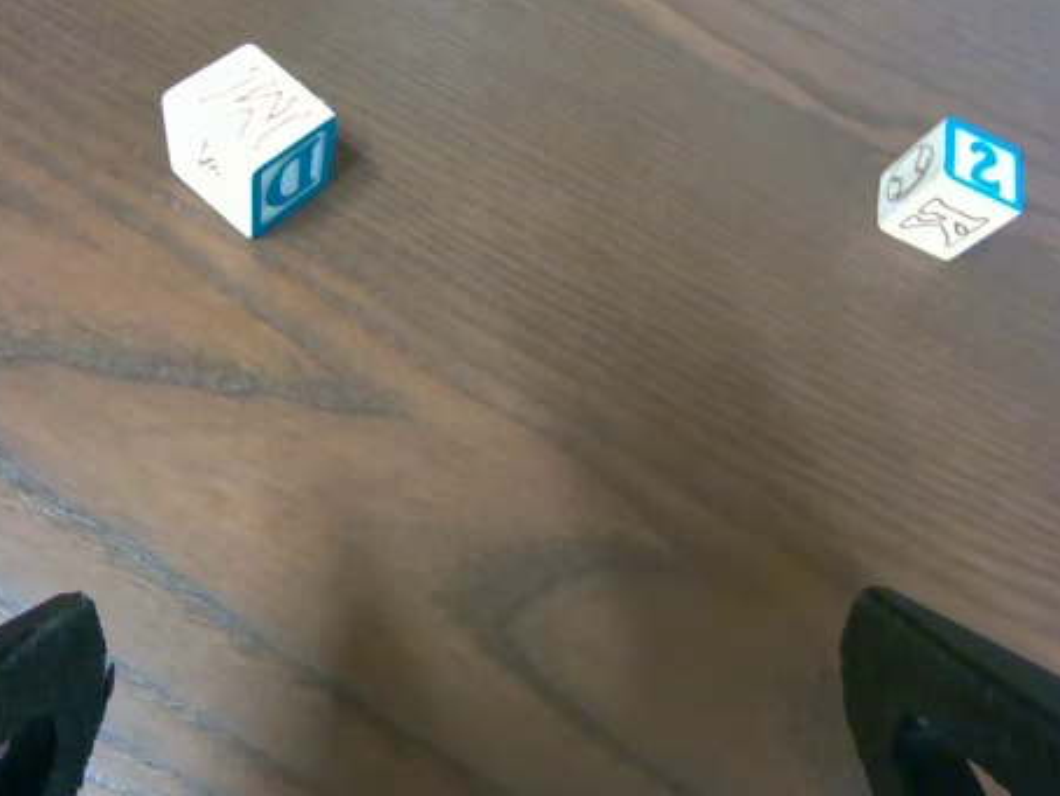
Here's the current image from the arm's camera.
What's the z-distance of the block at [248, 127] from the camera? I'd estimate 6.9 inches.
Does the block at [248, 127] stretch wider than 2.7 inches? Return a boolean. false
